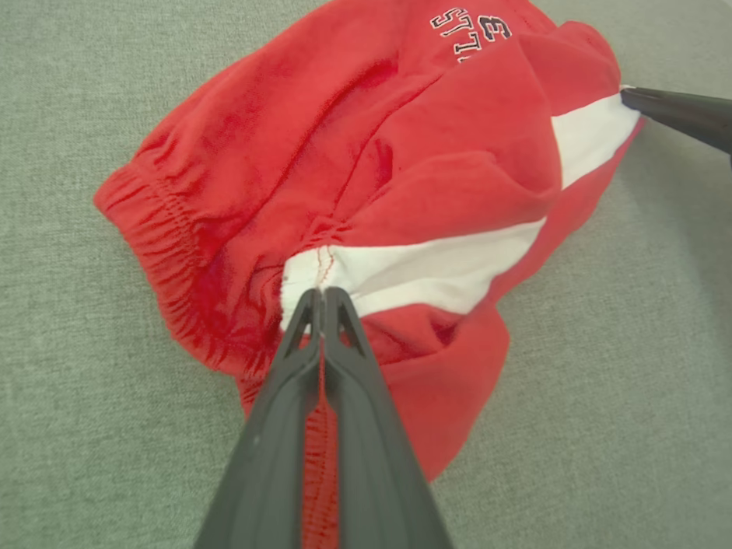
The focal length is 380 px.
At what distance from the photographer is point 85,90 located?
0.495 ft

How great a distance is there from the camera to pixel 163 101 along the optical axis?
0.159m

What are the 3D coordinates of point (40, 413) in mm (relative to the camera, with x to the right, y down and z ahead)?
(-106, 45, 107)

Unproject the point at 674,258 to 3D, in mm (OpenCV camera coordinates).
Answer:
(169, -8, 224)

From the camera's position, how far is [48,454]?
0.344ft

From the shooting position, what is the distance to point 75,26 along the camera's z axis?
164mm

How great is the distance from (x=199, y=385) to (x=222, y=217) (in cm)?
6.0

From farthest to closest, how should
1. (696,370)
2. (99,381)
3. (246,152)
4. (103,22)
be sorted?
(696,370) → (103,22) → (246,152) → (99,381)

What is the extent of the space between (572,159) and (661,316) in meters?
0.093

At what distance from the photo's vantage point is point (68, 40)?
159 millimetres

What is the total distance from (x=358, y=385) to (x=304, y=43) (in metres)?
0.159

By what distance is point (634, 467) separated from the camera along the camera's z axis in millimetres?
177

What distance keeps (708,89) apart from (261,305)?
0.381m

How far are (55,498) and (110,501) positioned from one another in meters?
0.017

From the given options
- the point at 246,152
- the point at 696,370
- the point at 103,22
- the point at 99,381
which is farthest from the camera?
the point at 696,370

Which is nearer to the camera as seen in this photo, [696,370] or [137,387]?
[137,387]

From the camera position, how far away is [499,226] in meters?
0.143

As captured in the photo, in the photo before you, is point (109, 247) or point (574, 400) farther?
point (574, 400)

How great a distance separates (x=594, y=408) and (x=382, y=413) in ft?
0.502

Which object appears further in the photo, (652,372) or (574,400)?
(652,372)

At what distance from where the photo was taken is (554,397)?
0.565 feet

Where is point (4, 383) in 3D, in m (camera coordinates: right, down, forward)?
(-0.118, 0.036, 0.106)

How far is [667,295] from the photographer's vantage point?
0.214m
